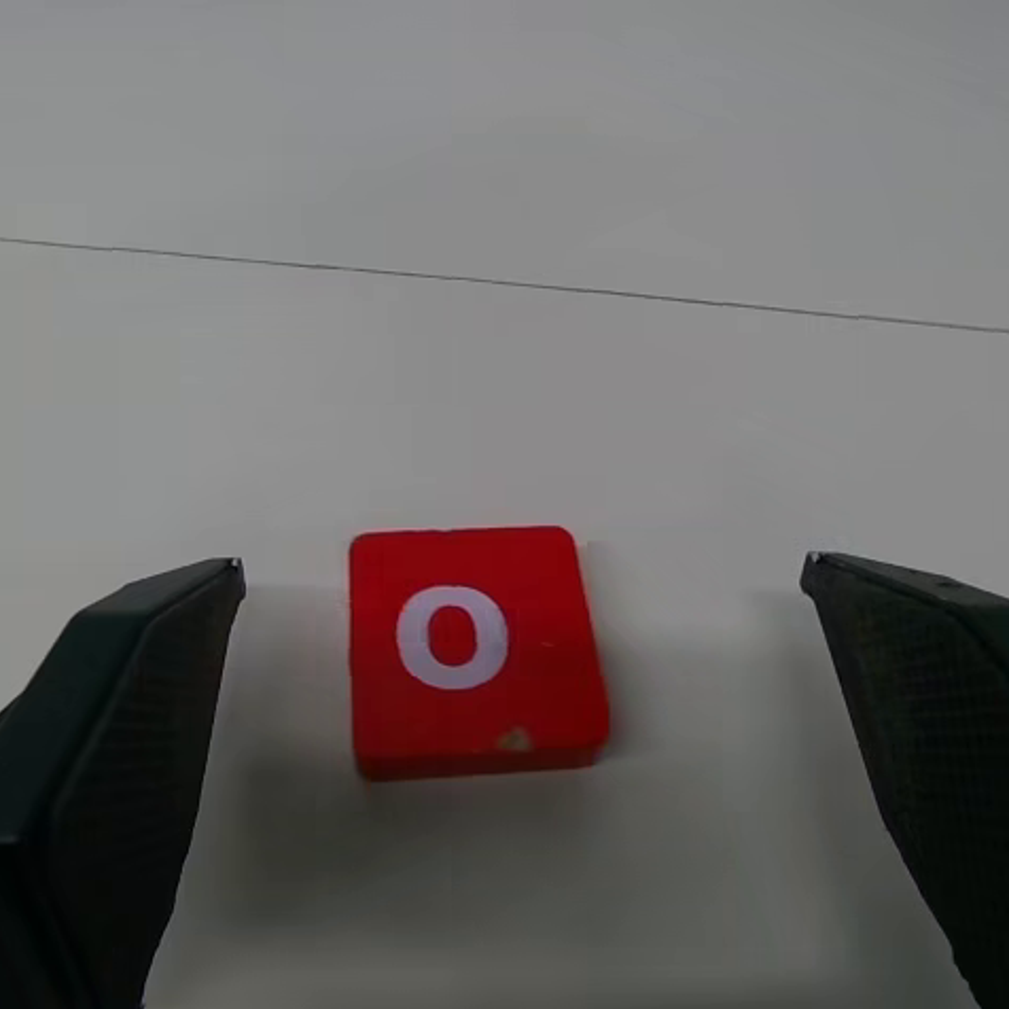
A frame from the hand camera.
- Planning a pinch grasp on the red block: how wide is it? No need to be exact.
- 0.03 meters
